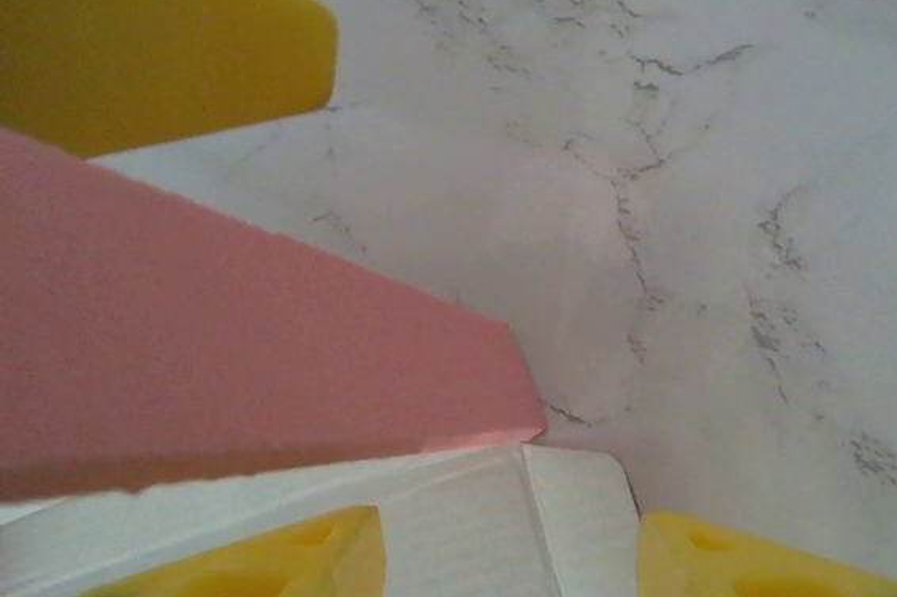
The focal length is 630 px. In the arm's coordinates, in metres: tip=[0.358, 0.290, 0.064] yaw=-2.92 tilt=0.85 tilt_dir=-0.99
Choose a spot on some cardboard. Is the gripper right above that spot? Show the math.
Cardboard: pixel (512, 539)
Where the gripper would land: (596, 536)
Offset right in the image ≈ -0.020 m
Offset up in the image ≈ -0.001 m
Image right, in the arm's axes = (cos(yaw), sin(yaw)) = (cos(-2.92), sin(-2.92)) = (-0.976, -0.220)
Image up, in the arm's axes = (-sin(yaw), cos(yaw)) = (0.220, -0.976)
Move = offset right × image right + offset up × image up = -0.020 × (-0.976, -0.220) + (-0.001) × (0.220, -0.976) = (0.019, 0.005) m
Goal = tip + move = (0.358, 0.290) + (0.019, 0.005) = (0.377, 0.295) m
Distance to move = √(0.019² + 0.005²) = 0.01965 m
Lined up (within 0.02 m)? 0.01965 < 0.02, so yes
